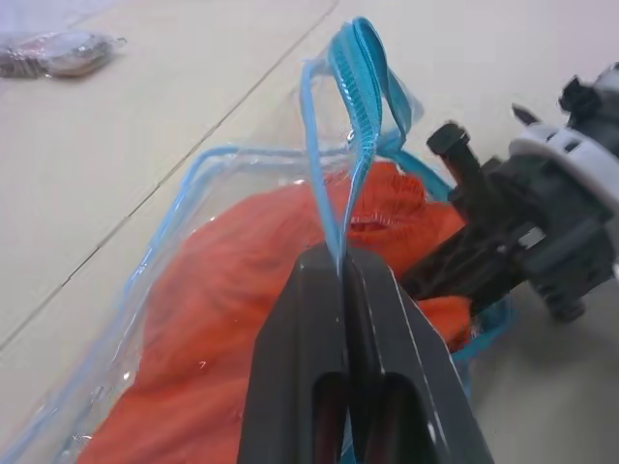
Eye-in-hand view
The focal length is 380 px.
[INFO] which farther the surface at 12,273 or the surface at 594,360: The surface at 12,273.
[INFO] the surface at 135,234 z distance from camera: 29cm.
[INFO] the surface at 473,174/the surface at 61,290 closer to camera: The surface at 473,174.
[INFO] viewer distance to the surface at 394,231: 18cm.
